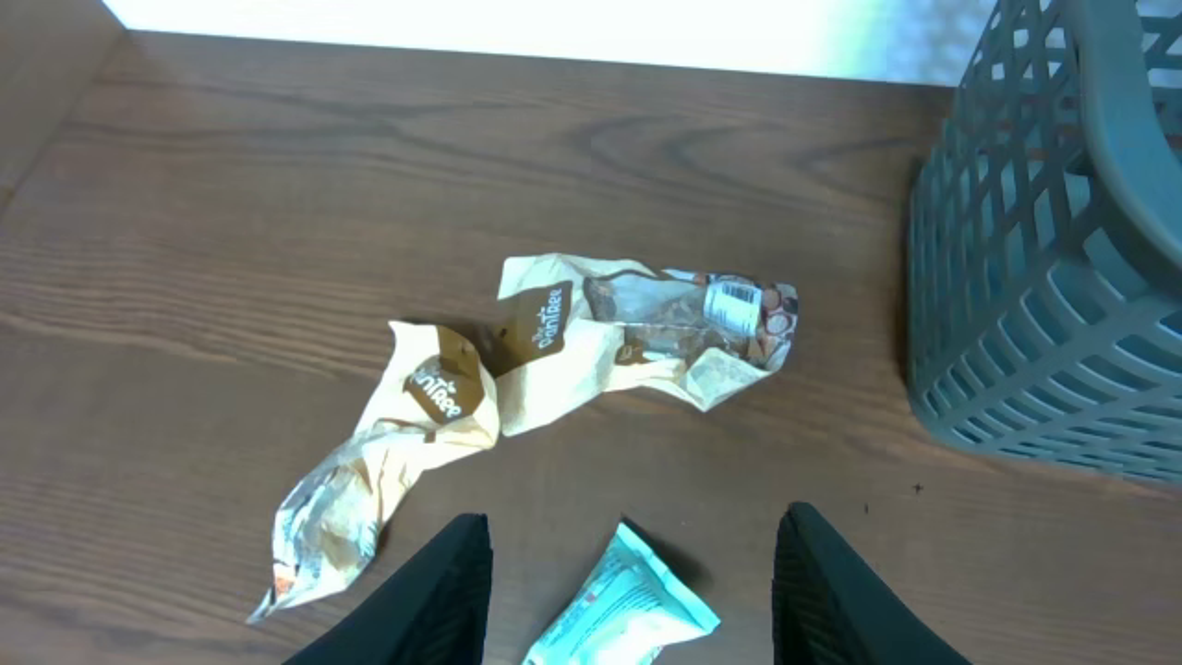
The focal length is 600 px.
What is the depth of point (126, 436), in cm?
44.9
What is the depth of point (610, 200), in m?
0.511
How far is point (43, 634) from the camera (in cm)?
39.5
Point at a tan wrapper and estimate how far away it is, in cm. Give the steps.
Location: (429, 423)
Opposite edges: (313, 599), (467, 342)
Size in pixels = sqrt((467 - 313)^2 + (599 - 342)^2) = 300 px
True size: about 18.3 cm
Depth = focal length * true size / size in pixels = 600 * 18.3 / 300 = 36.6 cm
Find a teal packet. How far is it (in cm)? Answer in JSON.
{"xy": [634, 612], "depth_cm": 34.2}
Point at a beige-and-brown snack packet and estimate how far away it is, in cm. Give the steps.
Location: (617, 326)
Opposite edges: (489, 349), (797, 308)
Size in pixels = sqrt((797 - 489)^2 + (349 - 308)^2) = 311 px
True size: about 22.5 cm
Depth = focal length * true size / size in pixels = 600 * 22.5 / 311 = 43.4 cm
